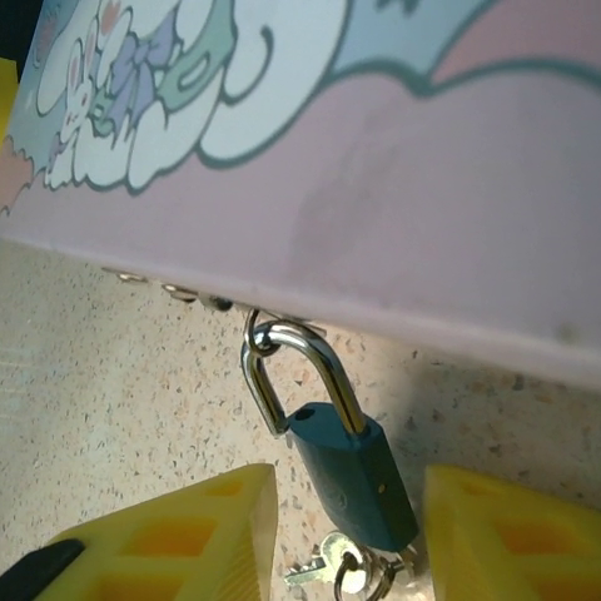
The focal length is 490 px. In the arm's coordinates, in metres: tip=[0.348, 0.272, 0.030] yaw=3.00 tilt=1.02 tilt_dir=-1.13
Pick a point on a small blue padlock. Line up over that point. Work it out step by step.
Small blue padlock: at (347, 470)
Going straight down, the gripper lands at: (349, 487)
Gap right in the image ≈ 0.003 m
Gap up in the image ≈ 0.002 m
Image right, in the arm's axes = (cos(yaw), sin(yaw)) = (cos(3.00), sin(3.00)) = (-0.990, 0.141)
Image up, in the arm's axes = (-sin(yaw), cos(yaw)) = (-0.141, -0.990)
Move = gap right × image right + gap up × image up = 0.003 × (-0.990, 0.141) + 0.002 × (-0.141, -0.990) = (-0.003, -0.002) m
Goal = tip + move = (0.348, 0.272) + (-0.003, -0.002) = (0.345, 0.270) m
Distance to move = √((-0.003)² + (-0.002)²) = 0.004 m
Lined up before moving (within 0.02 m)? 0.004 < 0.02, so yes
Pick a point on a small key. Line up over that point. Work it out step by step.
Small key: at (331, 566)
Going straight down, the gripper lands at: (349, 487)
Gap right in the image ≈ -0.024 m
Gap up in the image ≈ -0.019 m
Image right, in the arm's axes = (cos(yaw), sin(yaw)) = (cos(3.00), sin(3.00)) = (-0.990, 0.141)
Image up, in the arm's axes = (-sin(yaw), cos(yaw)) = (-0.141, -0.990)
Move = gap right × image right + gap up × image up = -0.024 × (-0.990, 0.141) + (-0.019) × (-0.141, -0.990) = (0.026, 0.015) m
Goal = tip + move = (0.348, 0.272) + (0.026, 0.015) = (0.374, 0.287) m
Distance to move = √(0.026² + 0.015²) = 0.030 m
Lined up before moving (within 0.02 m)? 0.030 ≥ 0.02, so no
